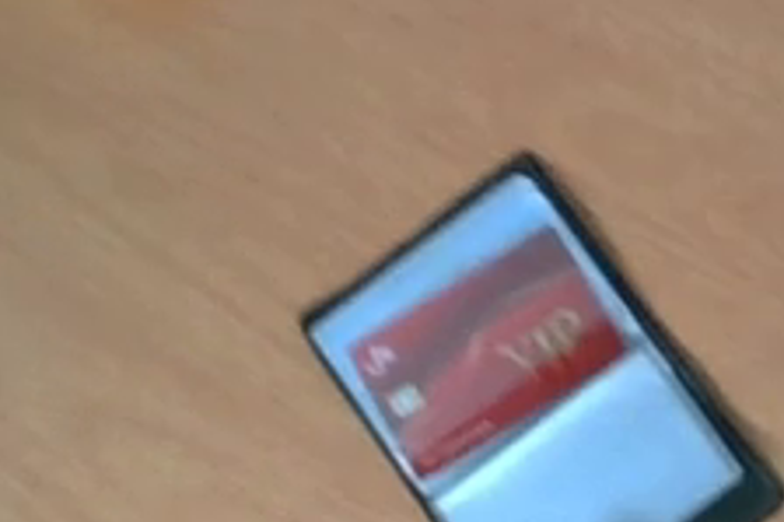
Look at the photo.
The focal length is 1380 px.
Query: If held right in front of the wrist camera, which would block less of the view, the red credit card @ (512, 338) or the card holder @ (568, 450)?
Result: The red credit card.
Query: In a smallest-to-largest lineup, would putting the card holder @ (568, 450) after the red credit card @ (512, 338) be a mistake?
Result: No.
